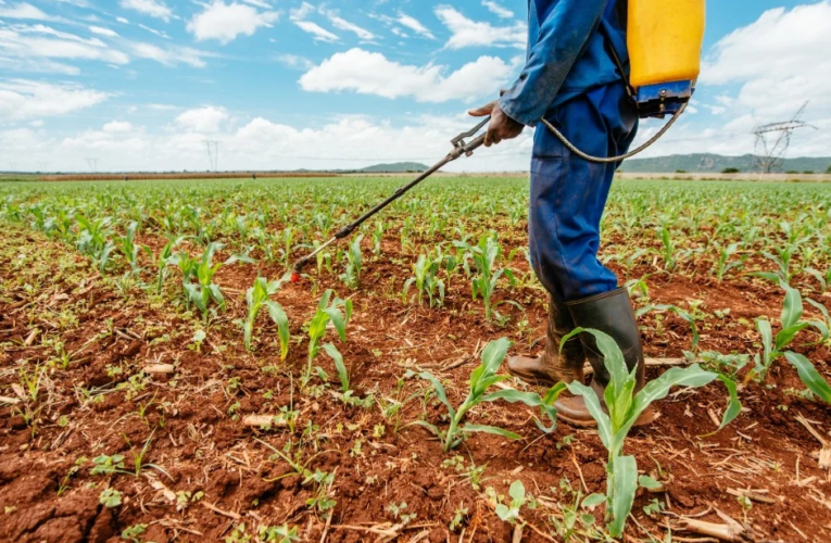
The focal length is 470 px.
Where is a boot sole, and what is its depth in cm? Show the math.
Position in the image: (593, 422)
Edges: (558, 418), (654, 418)
Apparent size = 654 − 558 = 96 px
Real size ≈ 25.6 cm
Distance = focal length × real size ÷ apparent size = 470 × 25.6 ÷ 96 = 125.3 cm
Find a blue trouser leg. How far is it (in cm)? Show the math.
Position in the image: (576, 190)
Edges: (558, 299), (597, 88)
Apparent size = √((597 − 558)² + (299 − 88)²) = 215 px
Real size ≈ 55.8 cm
Distance = focal length × real size ÷ apparent size = 470 × 55.8 ÷ 215 = 122.0 cm
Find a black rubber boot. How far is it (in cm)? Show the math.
Position in the image: (626, 338)
Edges: (593, 426), (614, 290)
Apparent size = √((614 − 593)² + (426 − 290)²) = 138 px
Real size ≈ 36.7 cm
Distance = focal length × real size ÷ apparent size = 470 × 36.7 ÷ 138 = 125.0 cm
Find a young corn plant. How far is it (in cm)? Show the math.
Position in the image: (628, 415)
Edges: (608, 530), (665, 371)
Apparent size = √((665 − 608)² + (530 − 371)²) = 169 px
Real size ≈ 36.3 cm
Distance = focal length × real size ÷ apparent size = 470 × 36.3 ÷ 169 = 101.0 cm
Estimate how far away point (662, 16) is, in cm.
107.8
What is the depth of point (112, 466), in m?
1.070
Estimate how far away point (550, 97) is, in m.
1.177
